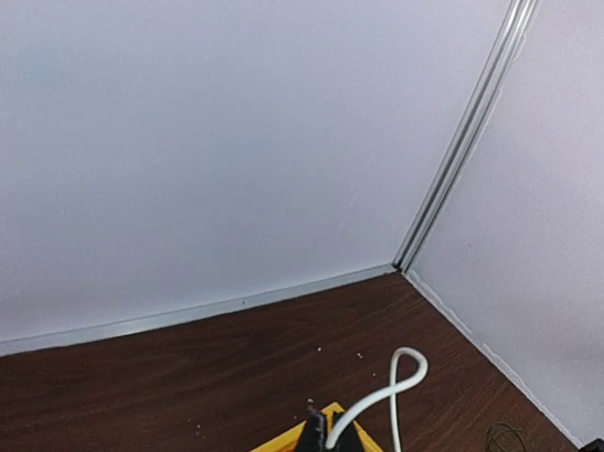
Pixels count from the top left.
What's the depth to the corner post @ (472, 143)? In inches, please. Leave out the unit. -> 24.0
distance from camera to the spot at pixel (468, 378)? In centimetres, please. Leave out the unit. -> 50.2
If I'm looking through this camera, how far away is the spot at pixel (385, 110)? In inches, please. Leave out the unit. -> 19.2
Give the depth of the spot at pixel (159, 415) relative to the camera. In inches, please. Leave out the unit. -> 13.3
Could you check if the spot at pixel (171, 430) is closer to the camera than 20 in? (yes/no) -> Yes
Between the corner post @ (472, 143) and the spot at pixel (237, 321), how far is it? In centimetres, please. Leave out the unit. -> 49.4
